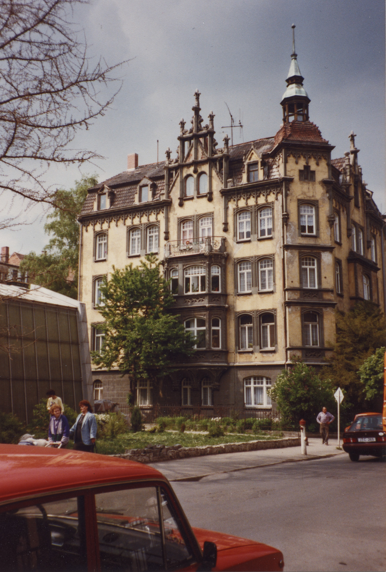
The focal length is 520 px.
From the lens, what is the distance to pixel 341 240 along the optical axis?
37031 mm

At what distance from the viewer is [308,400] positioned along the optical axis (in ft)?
94.4

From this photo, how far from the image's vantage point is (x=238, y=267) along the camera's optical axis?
36156mm

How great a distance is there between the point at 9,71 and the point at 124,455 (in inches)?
403

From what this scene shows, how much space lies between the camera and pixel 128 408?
35219 mm

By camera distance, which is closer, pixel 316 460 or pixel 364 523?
pixel 364 523

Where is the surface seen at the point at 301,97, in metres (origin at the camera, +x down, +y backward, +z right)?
(-13.54, -37.66, 7.81)

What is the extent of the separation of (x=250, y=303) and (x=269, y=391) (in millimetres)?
6350

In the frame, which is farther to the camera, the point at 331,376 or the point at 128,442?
the point at 331,376

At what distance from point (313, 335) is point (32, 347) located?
1918 cm

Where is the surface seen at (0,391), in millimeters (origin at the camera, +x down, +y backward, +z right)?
(3783, -18844, -6904)

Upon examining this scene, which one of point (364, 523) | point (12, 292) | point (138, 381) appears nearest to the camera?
point (364, 523)

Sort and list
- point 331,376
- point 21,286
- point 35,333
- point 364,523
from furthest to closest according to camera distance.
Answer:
point 331,376
point 35,333
point 21,286
point 364,523

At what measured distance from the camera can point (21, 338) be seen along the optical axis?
19672 mm

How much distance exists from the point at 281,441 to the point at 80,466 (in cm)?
2095

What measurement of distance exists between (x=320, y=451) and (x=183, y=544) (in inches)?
744

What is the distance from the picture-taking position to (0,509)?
197 centimetres

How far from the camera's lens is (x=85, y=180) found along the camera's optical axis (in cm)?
4688

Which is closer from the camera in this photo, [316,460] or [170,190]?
[316,460]

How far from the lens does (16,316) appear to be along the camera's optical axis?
66.3 ft

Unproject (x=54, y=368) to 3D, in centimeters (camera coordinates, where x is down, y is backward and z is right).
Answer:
(339, -2144, -566)

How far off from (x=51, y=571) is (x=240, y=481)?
10992mm

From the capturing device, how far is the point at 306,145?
116 feet
